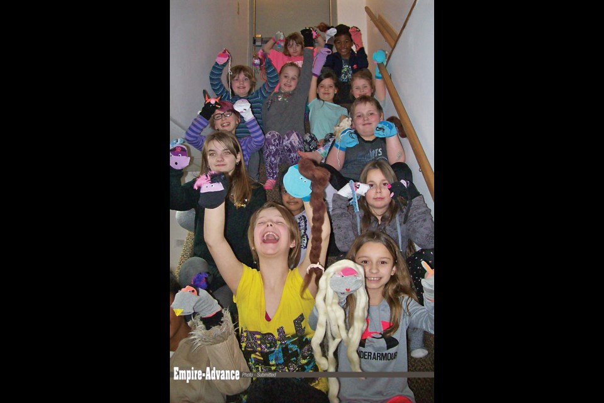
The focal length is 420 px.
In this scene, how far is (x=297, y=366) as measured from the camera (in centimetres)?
160

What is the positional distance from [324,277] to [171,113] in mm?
888

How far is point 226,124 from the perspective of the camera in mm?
1793

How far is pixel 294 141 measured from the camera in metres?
1.78

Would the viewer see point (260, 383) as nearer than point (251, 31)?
Yes

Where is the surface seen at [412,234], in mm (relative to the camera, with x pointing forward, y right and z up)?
(1638, 430, -129)

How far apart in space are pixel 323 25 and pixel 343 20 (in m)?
0.11

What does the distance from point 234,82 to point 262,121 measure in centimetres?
28

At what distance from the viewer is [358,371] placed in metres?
1.58

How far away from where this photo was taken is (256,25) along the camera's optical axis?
209cm

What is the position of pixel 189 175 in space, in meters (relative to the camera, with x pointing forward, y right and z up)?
(1.69, -0.45, 0.10)

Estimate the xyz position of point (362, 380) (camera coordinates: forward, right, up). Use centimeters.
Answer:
(158, 23, -67)

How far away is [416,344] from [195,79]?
4.67ft

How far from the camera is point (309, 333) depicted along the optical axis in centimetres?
161

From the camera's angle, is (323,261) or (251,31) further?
(251,31)

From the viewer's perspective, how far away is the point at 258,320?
1.63 m

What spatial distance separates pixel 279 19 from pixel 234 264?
1.23 metres

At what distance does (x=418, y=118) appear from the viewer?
1.69 m

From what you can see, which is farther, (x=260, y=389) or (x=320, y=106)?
(x=320, y=106)

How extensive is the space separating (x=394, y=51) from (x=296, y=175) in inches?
28.8

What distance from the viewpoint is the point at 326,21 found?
2.04 meters
